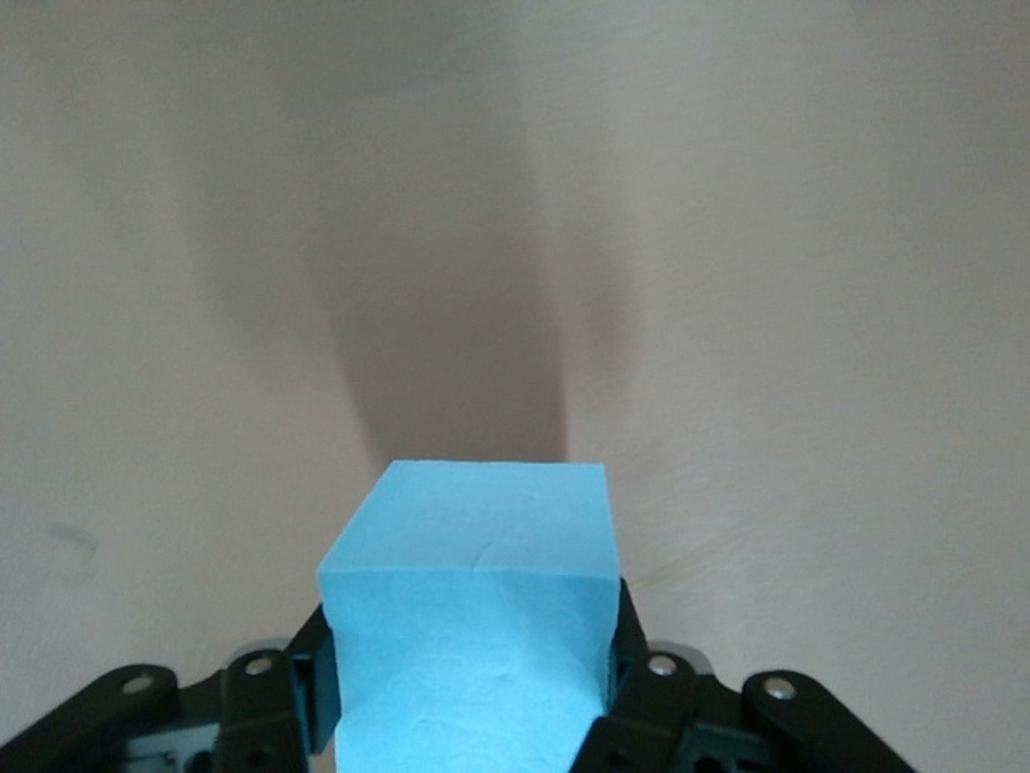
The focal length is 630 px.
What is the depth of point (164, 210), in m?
0.216
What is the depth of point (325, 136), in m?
0.205
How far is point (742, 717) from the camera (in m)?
0.107
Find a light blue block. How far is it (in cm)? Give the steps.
Position in the image: (470, 578)
Opposite edges: (327, 616), (615, 616)
Size in pixels = 615 - 327 = 288 px
True size ≈ 5.6 cm
Distance = focal length * true size / size in pixels = 630 * 5.6 / 288 = 12.2 cm
